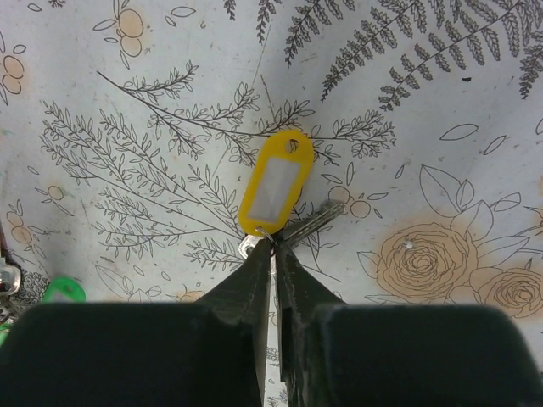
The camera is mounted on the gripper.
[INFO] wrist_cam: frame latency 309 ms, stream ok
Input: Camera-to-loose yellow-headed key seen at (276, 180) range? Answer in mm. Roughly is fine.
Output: 132 millimetres
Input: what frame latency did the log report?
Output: 309 ms
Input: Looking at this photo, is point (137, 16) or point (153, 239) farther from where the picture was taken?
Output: point (153, 239)
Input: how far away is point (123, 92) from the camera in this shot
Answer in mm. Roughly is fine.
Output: 136 millimetres
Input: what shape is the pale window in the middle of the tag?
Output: roughly rectangular
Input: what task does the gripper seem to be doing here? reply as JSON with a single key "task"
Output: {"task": "gripping or picking up a key with a tag from a floral-patterned surface"}
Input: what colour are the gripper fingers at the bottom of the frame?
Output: The gripper fingers are black.
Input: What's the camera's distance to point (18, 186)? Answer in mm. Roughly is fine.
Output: 168 millimetres
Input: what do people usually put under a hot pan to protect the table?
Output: a trivet or heat mat
